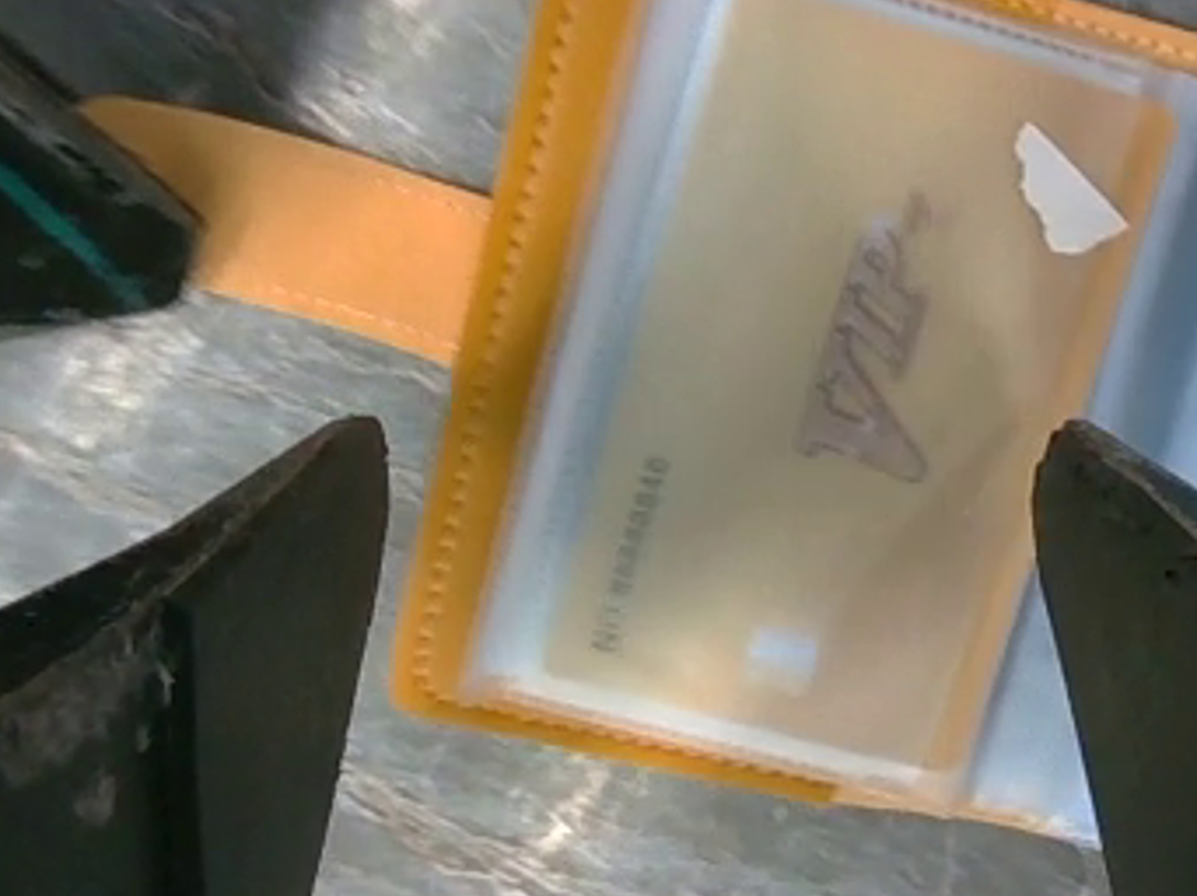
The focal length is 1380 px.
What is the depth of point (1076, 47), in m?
0.159
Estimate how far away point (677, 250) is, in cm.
16.1
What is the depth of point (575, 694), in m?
0.179
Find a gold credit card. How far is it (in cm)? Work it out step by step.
Position in the image: (866, 341)
Edge pixels: (737, 721), (962, 18)
Span in the image = √((962 − 737)² + (721 − 18)²) = 738 px
Physical span ≈ 9.3 cm
Distance from the camera = focal length × physical span / span in the image = 1380 × 9.3 / 738 = 17.4 cm
